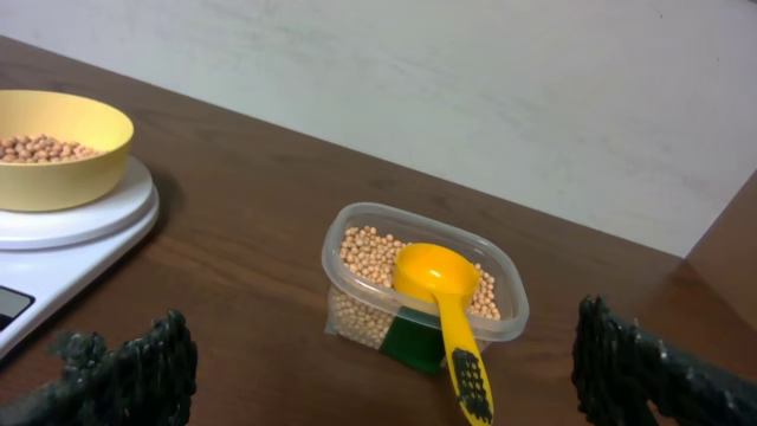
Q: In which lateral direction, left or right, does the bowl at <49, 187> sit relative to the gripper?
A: left
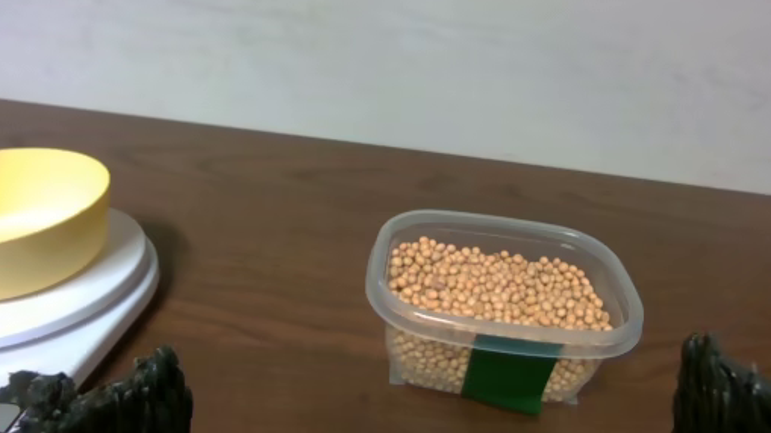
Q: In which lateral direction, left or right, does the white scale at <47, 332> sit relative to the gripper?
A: left
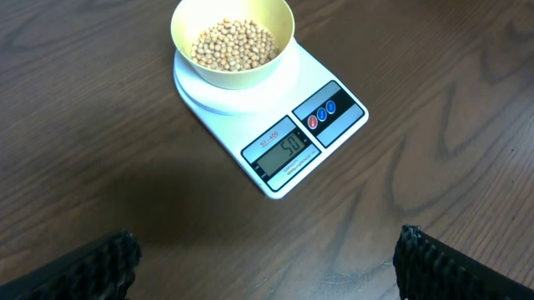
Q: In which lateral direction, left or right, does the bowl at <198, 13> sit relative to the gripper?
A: left
